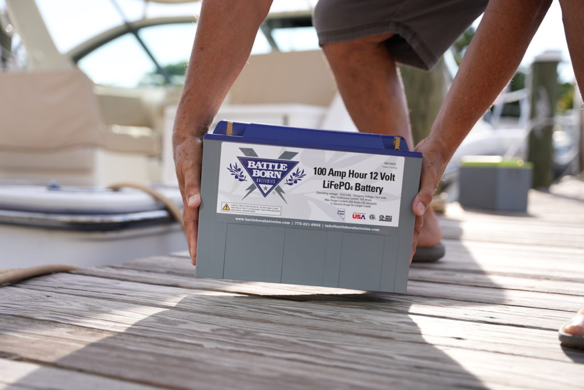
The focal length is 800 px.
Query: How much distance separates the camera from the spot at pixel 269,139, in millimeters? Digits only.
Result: 1181
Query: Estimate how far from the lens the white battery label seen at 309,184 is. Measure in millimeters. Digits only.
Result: 1195
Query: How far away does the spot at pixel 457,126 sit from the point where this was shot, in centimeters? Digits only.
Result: 124.0
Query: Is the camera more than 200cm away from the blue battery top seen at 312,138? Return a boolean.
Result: false
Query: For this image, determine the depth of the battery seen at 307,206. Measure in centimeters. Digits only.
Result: 120.6
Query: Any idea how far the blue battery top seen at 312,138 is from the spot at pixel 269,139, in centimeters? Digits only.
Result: 6.4
